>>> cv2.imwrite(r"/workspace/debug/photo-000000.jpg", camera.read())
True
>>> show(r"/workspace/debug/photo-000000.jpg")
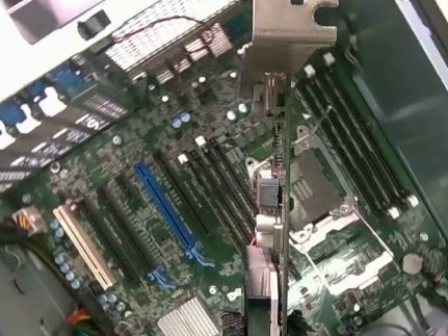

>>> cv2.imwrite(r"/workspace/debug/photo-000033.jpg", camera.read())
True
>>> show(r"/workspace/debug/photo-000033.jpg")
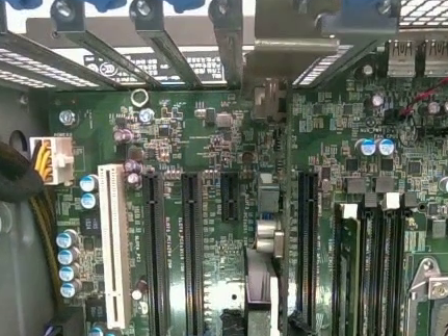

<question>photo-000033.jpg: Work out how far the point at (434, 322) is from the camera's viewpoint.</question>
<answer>about 215 mm</answer>
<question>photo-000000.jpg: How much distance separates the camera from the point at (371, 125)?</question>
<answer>about 376 mm</answer>
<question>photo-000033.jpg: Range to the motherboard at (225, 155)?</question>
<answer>about 219 mm</answer>
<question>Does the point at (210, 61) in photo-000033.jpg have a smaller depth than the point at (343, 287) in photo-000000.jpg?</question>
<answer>yes</answer>
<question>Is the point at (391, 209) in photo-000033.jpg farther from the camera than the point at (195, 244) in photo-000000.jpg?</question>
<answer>no</answer>
